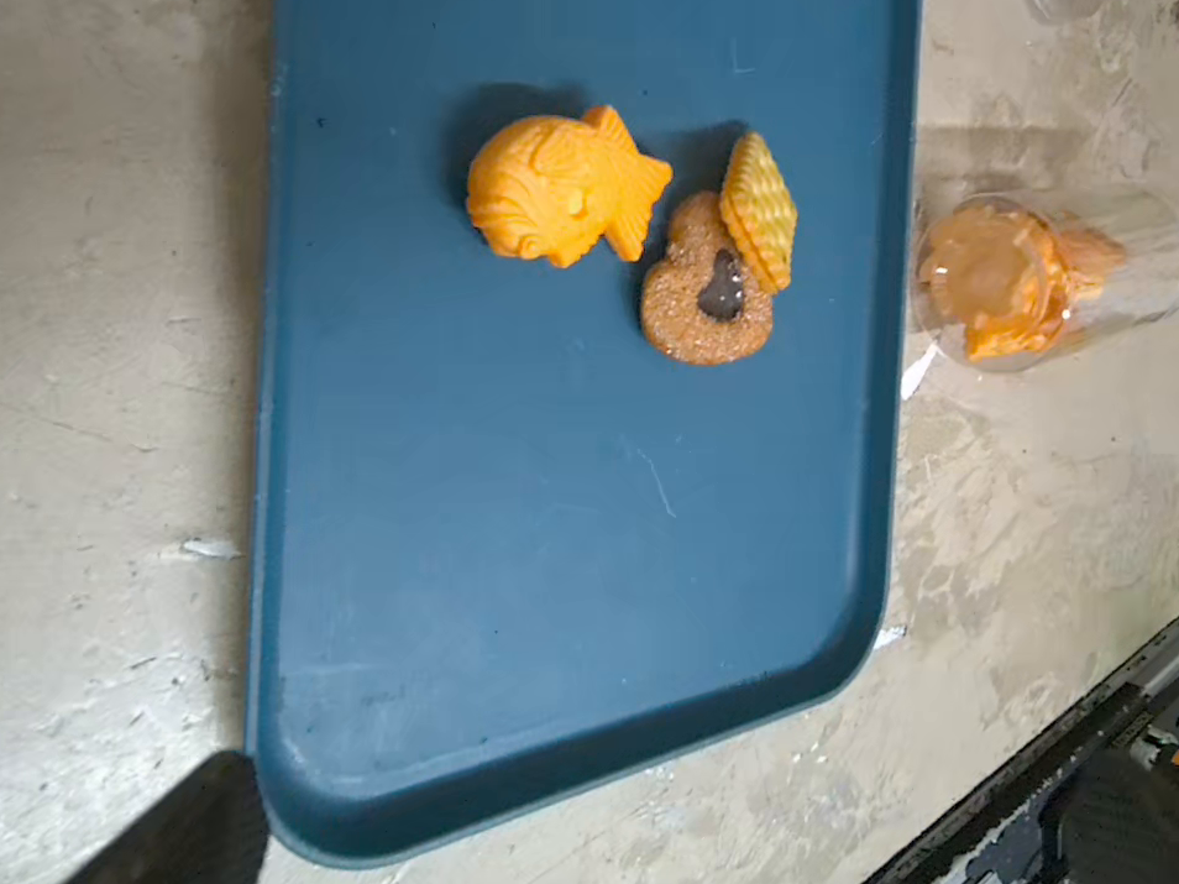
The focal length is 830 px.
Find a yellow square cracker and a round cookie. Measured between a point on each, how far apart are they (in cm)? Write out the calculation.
Yellow square cracker: at (754, 203), depth ~ 23.8 cm
Round cookie: at (705, 301), depth ~ 24.6 cm
Difference across the image ~ 2.9 cm
Depth difference = 24.6 - 23.8 = 0.8 cm
Total distance = sqrt(difference across the image**2 + depth difference**2) = sqrt(2.9**2 + 0.8**2) = 3.0 cm
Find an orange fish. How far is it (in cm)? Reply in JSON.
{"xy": [565, 182], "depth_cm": 20.6}
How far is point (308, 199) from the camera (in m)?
0.18
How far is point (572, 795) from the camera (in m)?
0.22
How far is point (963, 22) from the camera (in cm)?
35.0
